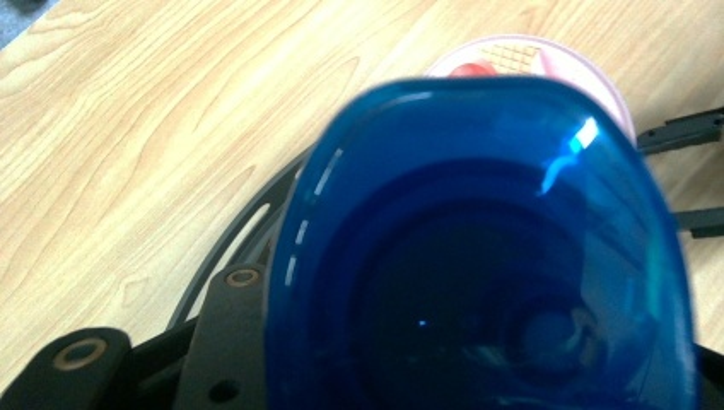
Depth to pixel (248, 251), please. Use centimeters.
~21.6 cm.
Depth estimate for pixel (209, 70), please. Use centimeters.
~24.5 cm.
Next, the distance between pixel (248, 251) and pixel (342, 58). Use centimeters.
~13.7 cm.
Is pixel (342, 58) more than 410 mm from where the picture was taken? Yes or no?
No.
